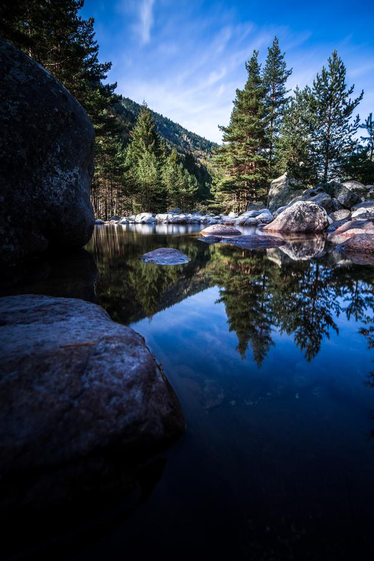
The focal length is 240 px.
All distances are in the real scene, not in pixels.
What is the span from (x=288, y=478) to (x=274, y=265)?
14.9 feet

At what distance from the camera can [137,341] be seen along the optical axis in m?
1.51

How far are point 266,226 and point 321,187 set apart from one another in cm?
844

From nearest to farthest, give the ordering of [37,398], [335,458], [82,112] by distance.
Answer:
1. [37,398]
2. [335,458]
3. [82,112]

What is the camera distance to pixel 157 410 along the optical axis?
3.95 ft

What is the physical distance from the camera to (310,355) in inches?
79.8

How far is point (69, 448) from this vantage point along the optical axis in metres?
0.90

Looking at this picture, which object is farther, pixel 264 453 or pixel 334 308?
pixel 334 308

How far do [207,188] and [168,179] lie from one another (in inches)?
886

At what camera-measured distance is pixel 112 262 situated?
5.78 metres

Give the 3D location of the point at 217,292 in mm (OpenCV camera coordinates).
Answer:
(447, 170, 3568)

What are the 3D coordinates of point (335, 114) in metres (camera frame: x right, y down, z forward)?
(13.89, -15.63, 21.76)

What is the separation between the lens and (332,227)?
1448 cm

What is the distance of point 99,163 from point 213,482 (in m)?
30.1

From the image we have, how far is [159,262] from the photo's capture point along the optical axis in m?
5.70

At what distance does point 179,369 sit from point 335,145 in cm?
2790

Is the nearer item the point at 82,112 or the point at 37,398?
the point at 37,398

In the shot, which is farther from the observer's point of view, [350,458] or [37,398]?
[350,458]

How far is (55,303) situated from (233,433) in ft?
5.46

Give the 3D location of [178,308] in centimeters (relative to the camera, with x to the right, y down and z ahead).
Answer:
(-11, 34, 305)

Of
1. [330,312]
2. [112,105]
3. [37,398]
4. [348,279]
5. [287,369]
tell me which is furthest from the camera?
[112,105]

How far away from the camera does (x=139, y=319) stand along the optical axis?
2.68 m

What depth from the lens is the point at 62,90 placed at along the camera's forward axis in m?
4.88
